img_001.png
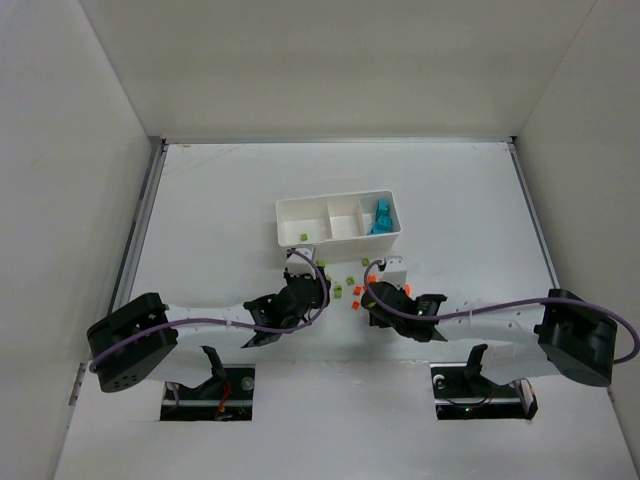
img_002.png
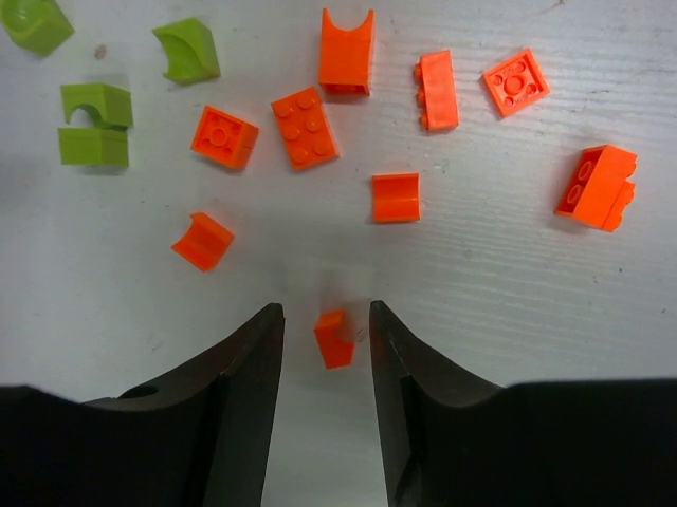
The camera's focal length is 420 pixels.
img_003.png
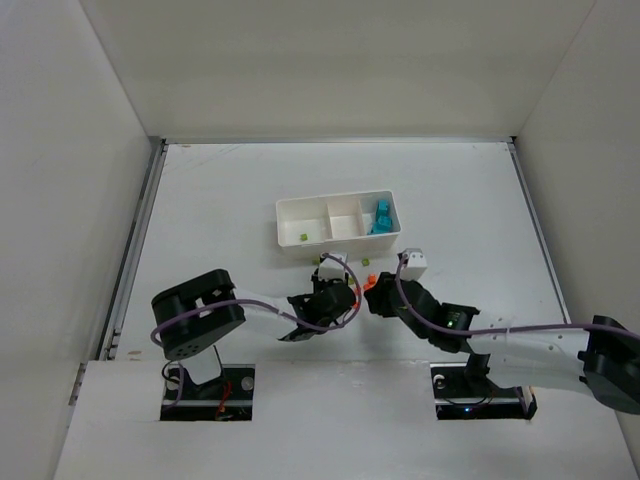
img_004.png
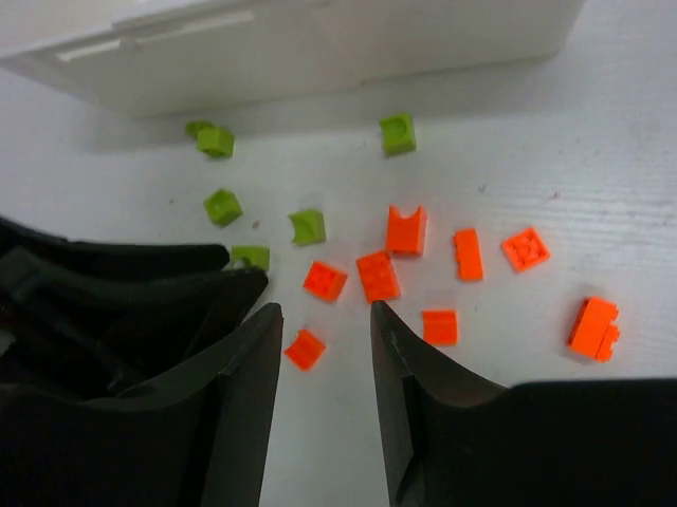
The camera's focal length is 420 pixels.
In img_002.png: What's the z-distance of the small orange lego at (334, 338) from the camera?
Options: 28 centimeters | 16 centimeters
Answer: 16 centimeters
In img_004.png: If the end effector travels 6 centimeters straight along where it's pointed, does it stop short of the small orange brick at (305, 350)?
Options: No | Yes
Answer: No
